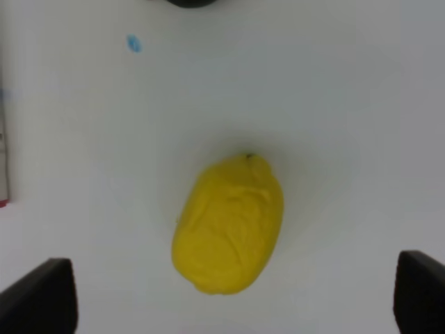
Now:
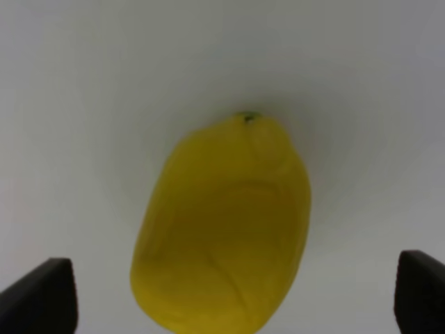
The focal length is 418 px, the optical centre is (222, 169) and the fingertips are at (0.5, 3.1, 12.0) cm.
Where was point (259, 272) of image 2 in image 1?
[251, 243]
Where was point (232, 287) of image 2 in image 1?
[234, 252]
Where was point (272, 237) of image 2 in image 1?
[259, 222]
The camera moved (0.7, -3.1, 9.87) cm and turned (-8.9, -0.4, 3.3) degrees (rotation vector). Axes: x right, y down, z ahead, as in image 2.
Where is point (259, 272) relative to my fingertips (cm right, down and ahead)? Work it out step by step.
Same point in image 1: (251, 243)
Lens distortion: small
Without the rotation = (251, 243) rotated by (8.9, 0.4, -3.3) degrees = (256, 176)
Disparity in y = 176 − 272 = -96 px
Pixels from centre = 176 − 169 = 7 px
Depth = (focal length × move down − pixels from centre × move ahead) / disparity = (418 × (-3.1) − 7 × 9.87) / (-96) = (-1295.8 − 69.09) / (-96) = -1364.89 / (-96) = 14.2 cm
Right of the camera = (x − centre x) × depth / focal length = (259 − 222) × 14.2 / 418 = 1.3 cm
Down from the camera = (y − centre y) × depth / focal length = (272 − 169) × 14.2 / 418 = 3.5 cm
From the fingertips = (right, down, depth) − fingertips = (1.3, 3.5, 14.2) − (0.5, 3.1, 12.0) = (0.8, 0.4, 2.2) cm
Would closing now pinch that exact spot? no
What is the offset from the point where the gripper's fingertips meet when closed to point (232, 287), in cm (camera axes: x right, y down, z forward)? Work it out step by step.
Same point in image 1: (234, 252)
Lens distortion: small
Without the rotation = (234, 252) rotated by (8.9, 0.4, -3.3) degrees = (240, 185)
Disparity in y = 185 − 287 = -102 px
Pixels from centre = 185 − 169 = 16 px
Depth = (focal length × move down − pixels from centre × move ahead) / disparity = (418 × (-3.1) − 16 × 9.87) / (-102) = (-1295.8 − 157.92) / (-102) = -1453.72 / (-102) = 14.3 cm
Right of the camera = (x − centre x) × depth / focal length = (232 − 222) × 14.3 / 418 = 0.3 cm
Down from the camera = (y − centre y) × depth / focal length = (287 − 169) × 14.3 / 418 = 4.0 cm
From the fingertips = (right, down, depth) − fingertips = (0.3, 4.0, 14.3) − (0.5, 3.1, 12.0) = (-0.2, 0.9, 2.3) cm
Would closing now pinch that exact spot? no
